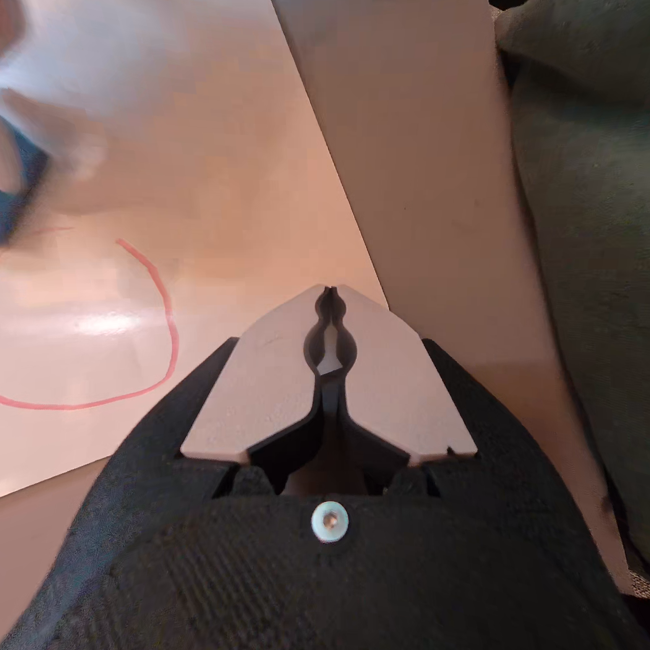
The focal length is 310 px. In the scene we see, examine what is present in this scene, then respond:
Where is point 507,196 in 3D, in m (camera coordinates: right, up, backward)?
(0.100, 0.071, -0.163)

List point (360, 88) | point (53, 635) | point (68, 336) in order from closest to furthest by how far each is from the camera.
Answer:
point (53, 635) < point (68, 336) < point (360, 88)

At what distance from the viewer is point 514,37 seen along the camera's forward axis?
0.158m

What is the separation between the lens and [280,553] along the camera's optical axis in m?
0.048

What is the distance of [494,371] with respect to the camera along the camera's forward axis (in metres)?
0.152

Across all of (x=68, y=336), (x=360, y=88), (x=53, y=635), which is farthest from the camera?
(x=360, y=88)

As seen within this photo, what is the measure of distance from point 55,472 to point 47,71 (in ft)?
0.608

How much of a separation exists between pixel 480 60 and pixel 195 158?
17.2 cm

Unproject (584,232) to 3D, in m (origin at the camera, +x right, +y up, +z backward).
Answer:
(0.117, 0.042, -0.134)

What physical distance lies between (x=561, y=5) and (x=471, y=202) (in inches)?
3.42

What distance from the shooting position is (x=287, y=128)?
155 millimetres

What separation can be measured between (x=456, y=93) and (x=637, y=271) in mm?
131

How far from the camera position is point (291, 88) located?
0.518ft

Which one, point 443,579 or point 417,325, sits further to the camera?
point 417,325

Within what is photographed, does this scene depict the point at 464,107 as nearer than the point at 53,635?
No

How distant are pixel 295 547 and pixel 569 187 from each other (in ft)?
0.583

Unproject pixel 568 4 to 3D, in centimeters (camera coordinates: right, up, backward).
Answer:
(10.6, 14.0, -12.5)

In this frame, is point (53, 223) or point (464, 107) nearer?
point (53, 223)

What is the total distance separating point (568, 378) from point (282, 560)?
16.9 centimetres

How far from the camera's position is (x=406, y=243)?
15.5 cm

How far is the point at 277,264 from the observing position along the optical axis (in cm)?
14.7

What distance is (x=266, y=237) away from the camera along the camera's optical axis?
0.486ft

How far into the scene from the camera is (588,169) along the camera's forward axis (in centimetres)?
13.2
